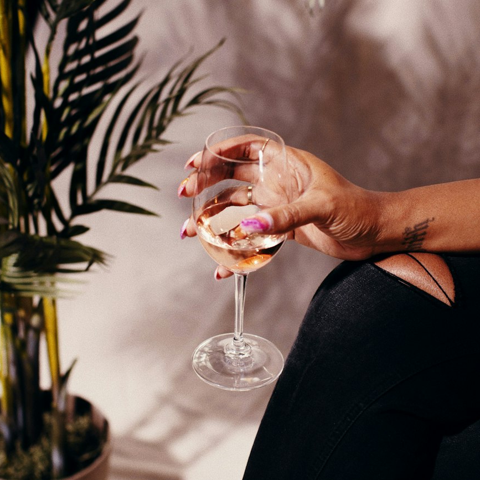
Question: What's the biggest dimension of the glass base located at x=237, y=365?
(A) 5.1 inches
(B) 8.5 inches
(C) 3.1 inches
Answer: (C)

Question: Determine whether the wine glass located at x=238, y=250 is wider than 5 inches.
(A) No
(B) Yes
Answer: (A)

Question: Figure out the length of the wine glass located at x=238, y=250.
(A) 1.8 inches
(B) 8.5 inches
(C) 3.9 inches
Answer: (B)

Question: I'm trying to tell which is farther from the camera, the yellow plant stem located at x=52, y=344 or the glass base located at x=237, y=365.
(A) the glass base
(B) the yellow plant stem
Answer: (B)

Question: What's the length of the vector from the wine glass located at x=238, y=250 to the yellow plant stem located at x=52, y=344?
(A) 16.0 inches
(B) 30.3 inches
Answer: (A)

